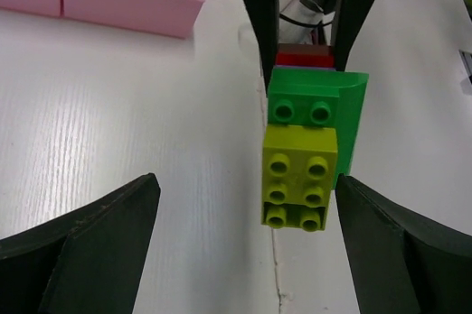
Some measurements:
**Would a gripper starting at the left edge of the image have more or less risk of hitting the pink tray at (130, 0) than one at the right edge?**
more

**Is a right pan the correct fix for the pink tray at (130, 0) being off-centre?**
no

